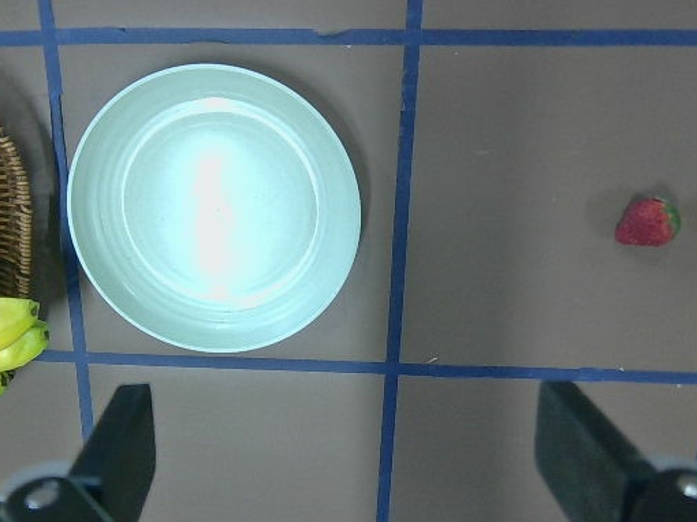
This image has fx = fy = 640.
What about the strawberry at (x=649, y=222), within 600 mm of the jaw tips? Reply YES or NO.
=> YES
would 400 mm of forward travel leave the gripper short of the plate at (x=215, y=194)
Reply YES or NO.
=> NO
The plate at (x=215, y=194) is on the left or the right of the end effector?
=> left
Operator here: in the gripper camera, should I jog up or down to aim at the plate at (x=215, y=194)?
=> up
